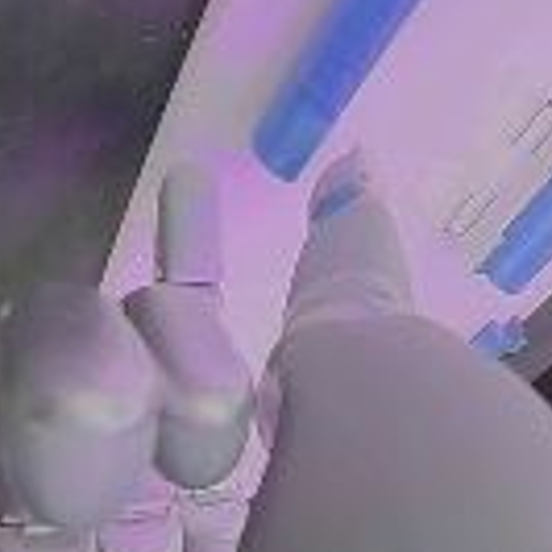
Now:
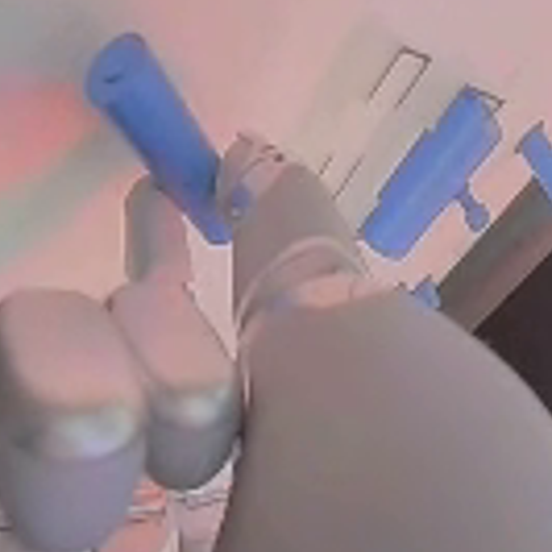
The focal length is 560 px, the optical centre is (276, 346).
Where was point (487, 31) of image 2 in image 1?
out of view
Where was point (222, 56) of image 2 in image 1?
[400, 94]
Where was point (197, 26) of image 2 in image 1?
[387, 66]
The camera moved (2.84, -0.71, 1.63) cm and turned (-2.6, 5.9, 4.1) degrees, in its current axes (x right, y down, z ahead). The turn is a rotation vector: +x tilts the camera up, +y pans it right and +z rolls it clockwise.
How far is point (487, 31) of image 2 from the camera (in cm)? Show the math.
Same point in image 1: out of view, so can't triangulate
Depth by eye ≈ 19.2 cm
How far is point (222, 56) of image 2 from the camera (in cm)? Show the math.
Same point in image 1: (400, 94)
Lens distortion: too large to triangulate
Depth by eye ≈ 13.0 cm
